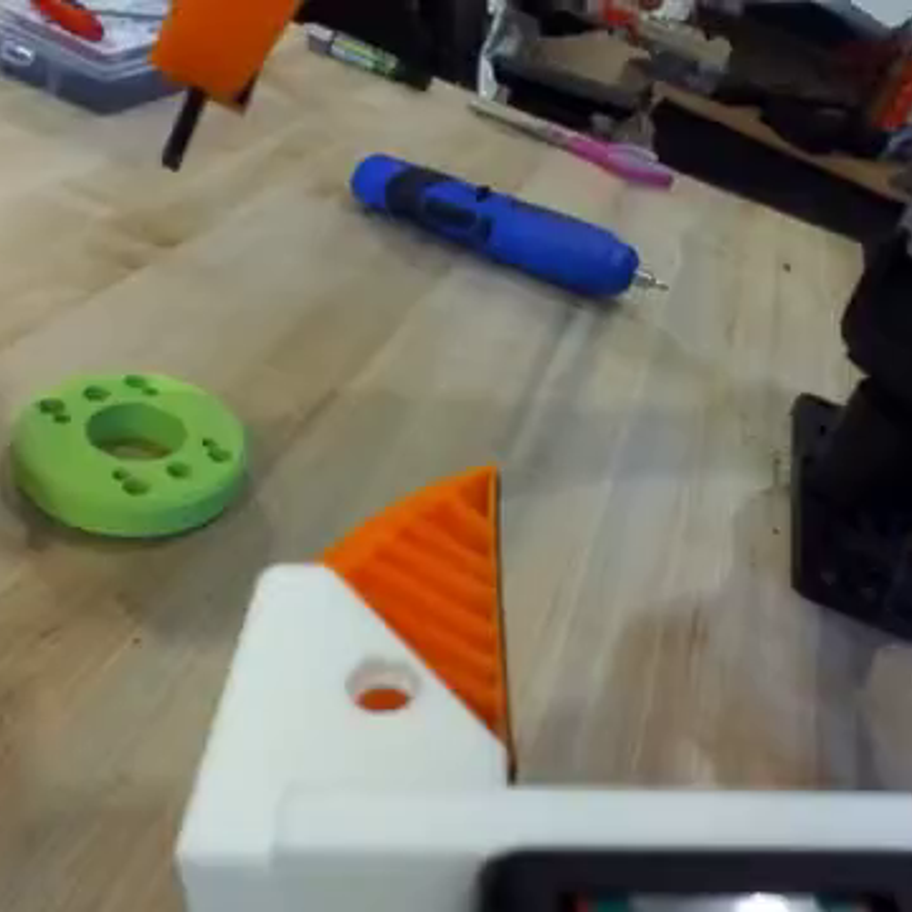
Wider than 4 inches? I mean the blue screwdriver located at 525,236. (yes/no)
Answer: no
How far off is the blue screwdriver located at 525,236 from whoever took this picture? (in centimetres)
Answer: 61.2 centimetres
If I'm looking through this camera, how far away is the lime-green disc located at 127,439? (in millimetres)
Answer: 388 millimetres
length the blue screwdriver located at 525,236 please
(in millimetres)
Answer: 240 millimetres
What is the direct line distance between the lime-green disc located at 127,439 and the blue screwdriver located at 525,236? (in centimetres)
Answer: 31.6 centimetres
